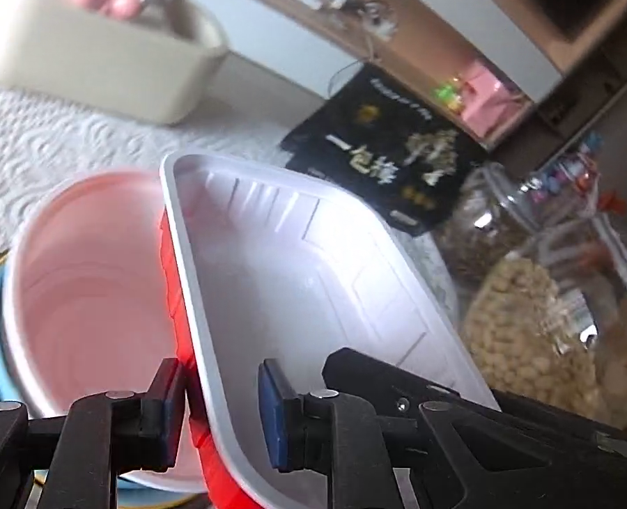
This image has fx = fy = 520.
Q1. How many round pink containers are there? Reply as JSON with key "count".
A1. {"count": 1}

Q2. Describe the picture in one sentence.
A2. A black gripper holds the edge of a white plastic tray with red on its outside, beside a round pink container, with a dark packet and clear jars behind on a cluttered surface.

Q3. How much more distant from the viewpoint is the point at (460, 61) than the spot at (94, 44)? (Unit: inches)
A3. Just about 73.8 in.

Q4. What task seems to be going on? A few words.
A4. Gripping a white plastic tray

